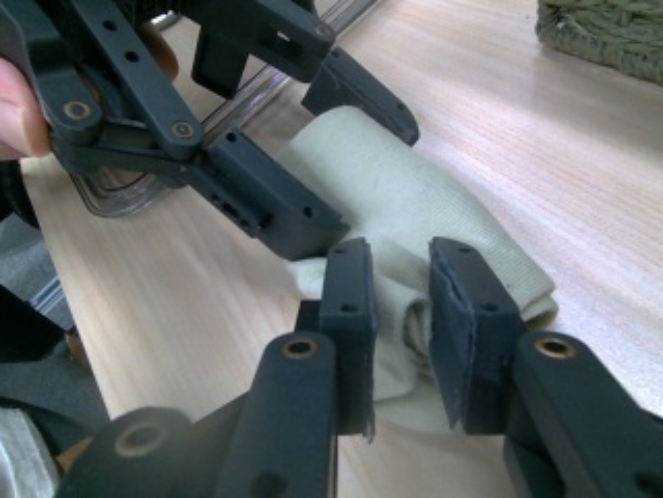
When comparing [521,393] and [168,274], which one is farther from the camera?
[168,274]

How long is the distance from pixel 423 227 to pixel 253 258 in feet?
0.273

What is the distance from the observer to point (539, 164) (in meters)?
0.137

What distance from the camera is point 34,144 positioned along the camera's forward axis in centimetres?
11.7

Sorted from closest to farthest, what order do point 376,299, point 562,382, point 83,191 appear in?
point 562,382, point 376,299, point 83,191

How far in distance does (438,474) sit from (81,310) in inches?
6.11

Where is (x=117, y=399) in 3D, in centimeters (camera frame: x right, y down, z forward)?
(-7.4, 5.2, 16.1)

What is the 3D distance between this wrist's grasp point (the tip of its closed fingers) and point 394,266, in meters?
0.013

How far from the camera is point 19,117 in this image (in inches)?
4.48

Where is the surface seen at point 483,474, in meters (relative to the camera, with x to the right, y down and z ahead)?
(0.036, 0.053, 0.104)

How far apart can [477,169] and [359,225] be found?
5.3 centimetres

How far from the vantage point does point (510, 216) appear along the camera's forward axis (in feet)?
0.433

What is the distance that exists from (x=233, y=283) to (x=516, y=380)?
0.117 meters

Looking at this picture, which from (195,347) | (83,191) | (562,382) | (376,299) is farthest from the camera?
(83,191)

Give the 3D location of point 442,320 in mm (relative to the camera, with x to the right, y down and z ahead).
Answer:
(21, 14, 84)

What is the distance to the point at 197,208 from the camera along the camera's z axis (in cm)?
19.2

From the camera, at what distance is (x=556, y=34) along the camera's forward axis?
150 mm

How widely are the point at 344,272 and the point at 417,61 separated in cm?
13.2

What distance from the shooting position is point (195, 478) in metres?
0.052

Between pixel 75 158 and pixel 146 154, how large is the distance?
1.5cm

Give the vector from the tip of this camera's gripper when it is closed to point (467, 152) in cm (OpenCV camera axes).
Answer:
(3.0, -3.9, 3.9)

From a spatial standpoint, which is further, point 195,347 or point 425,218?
point 195,347

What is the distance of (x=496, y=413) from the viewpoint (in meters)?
0.074

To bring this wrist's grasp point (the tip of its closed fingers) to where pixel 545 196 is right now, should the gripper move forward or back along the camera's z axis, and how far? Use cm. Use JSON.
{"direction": "forward", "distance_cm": 1.9}

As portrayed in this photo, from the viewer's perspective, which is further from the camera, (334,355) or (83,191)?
(83,191)

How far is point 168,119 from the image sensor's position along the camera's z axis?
110 mm

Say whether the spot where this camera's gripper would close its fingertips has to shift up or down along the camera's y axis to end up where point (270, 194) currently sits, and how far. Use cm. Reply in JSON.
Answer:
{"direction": "up", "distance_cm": 2.0}
